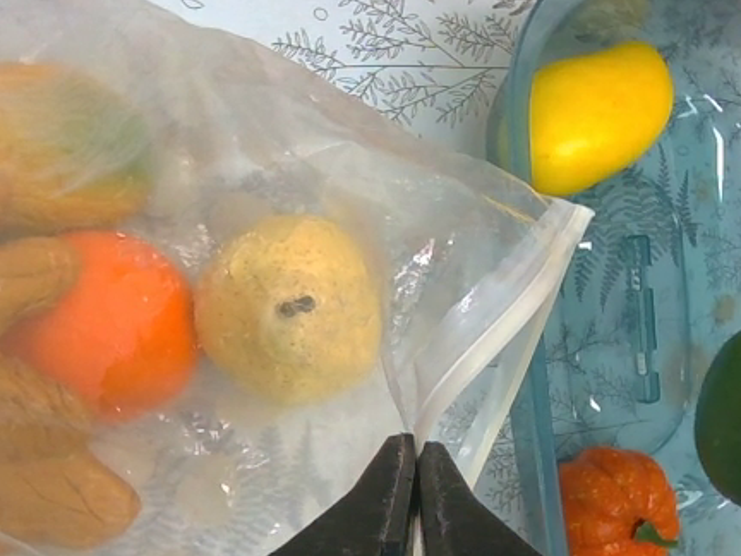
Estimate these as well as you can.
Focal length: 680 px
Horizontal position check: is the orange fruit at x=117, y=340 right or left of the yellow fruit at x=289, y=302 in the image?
left
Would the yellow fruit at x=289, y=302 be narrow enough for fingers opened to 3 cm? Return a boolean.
false
